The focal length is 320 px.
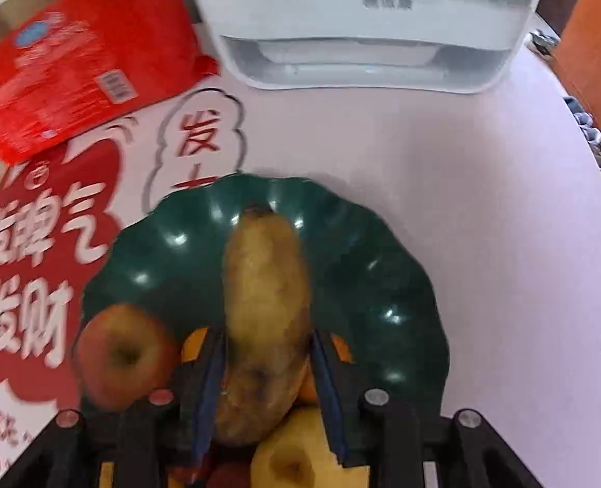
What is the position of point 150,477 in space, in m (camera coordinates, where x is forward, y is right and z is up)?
(0.047, -0.030, -0.048)

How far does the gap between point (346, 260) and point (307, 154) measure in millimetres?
92

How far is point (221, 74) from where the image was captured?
27.3 centimetres

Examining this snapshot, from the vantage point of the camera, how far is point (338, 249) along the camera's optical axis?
0.193m

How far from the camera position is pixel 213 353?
0.099 m

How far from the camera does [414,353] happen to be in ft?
0.542

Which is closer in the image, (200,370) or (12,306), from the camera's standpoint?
(200,370)

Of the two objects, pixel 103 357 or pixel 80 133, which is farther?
pixel 80 133

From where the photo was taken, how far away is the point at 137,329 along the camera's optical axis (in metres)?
0.149

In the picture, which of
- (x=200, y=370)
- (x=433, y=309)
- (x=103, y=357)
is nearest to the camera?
(x=200, y=370)

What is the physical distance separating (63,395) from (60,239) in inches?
5.57

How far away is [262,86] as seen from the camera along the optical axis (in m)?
0.250

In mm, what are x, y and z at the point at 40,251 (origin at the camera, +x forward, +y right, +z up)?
(228, -246, -5)

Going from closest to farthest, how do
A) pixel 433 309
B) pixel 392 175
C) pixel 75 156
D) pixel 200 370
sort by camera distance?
pixel 200 370 → pixel 433 309 → pixel 392 175 → pixel 75 156

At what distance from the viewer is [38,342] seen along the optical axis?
7.86 inches

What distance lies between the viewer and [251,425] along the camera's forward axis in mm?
128

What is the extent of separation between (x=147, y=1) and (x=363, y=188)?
22.3 cm

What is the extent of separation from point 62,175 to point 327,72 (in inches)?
10.92

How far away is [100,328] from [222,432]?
8.4 cm

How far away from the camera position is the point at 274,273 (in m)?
0.101

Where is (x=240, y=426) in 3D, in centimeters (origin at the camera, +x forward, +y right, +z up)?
(12.7, -2.6, -8.4)

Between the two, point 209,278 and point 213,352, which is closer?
point 213,352

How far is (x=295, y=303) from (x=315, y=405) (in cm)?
7.6
